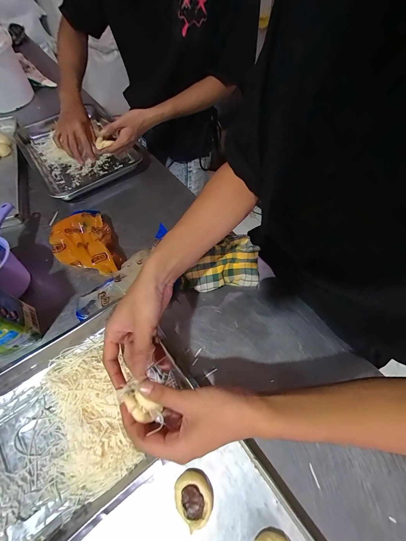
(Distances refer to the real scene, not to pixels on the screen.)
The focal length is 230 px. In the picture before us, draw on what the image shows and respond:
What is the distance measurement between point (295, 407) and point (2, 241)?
550 mm

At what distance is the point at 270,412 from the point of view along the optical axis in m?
0.247

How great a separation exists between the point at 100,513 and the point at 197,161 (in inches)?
33.28

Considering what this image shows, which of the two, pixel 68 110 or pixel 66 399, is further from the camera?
pixel 68 110

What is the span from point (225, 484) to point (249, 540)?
0.202 feet

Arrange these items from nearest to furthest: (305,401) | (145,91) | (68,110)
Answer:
(305,401) → (68,110) → (145,91)

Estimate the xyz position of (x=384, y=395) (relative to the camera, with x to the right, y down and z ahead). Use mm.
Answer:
(196, 135, 251)

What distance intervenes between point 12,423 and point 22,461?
0.056m

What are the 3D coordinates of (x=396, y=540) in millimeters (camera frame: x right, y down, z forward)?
(249, 347, 301)

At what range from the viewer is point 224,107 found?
715mm

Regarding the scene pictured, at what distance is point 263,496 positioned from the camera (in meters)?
0.325

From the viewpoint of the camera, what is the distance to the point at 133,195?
0.629 m

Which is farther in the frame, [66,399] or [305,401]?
[66,399]

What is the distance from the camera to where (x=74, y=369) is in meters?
0.391

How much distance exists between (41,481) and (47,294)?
1.144ft

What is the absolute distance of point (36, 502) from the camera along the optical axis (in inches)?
12.68

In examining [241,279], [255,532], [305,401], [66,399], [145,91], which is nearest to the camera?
[305,401]

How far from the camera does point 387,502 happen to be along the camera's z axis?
0.319 m

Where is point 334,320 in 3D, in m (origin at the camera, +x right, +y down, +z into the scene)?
(0.227, 0.085, 0.401)

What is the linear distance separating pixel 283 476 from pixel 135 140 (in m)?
0.750

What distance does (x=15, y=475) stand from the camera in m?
0.335

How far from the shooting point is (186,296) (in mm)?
483
